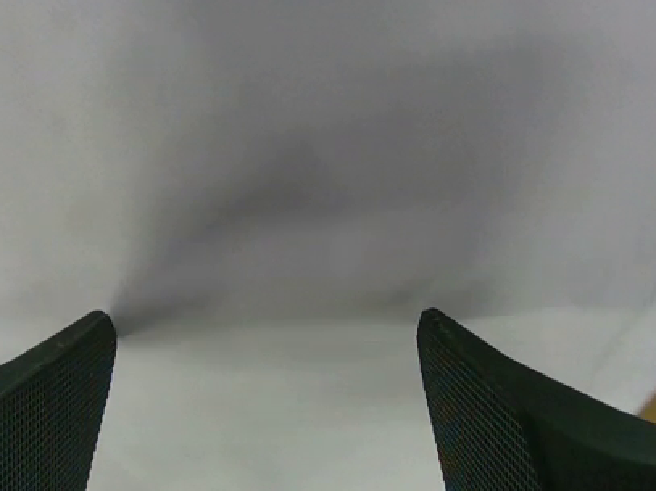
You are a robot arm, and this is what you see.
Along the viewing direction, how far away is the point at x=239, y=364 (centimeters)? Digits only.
17.0
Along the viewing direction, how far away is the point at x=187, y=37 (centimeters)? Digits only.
11.7
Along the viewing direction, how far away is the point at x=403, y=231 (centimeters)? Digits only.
14.1
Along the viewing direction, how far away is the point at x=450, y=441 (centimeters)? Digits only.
12.6
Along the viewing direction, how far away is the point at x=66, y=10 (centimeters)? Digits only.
11.5
